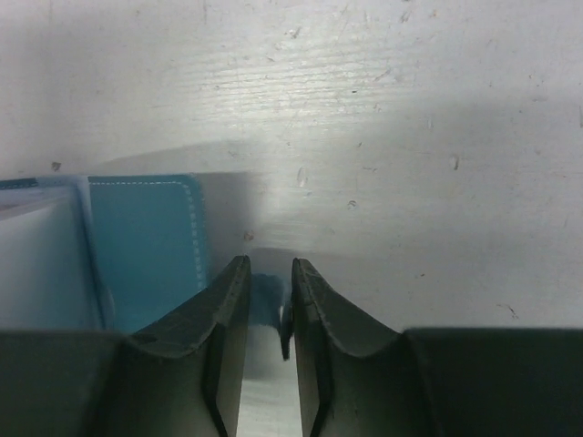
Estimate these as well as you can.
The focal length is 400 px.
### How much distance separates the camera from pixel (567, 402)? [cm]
3.1 cm.

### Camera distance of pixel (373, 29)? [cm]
I'd estimate 13.4 cm.

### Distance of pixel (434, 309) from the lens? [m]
Close to 0.151 m.

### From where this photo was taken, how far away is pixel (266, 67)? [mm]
It's 144 mm away.

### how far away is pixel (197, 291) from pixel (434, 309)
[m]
It's about 0.089 m.

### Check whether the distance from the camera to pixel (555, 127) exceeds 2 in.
yes

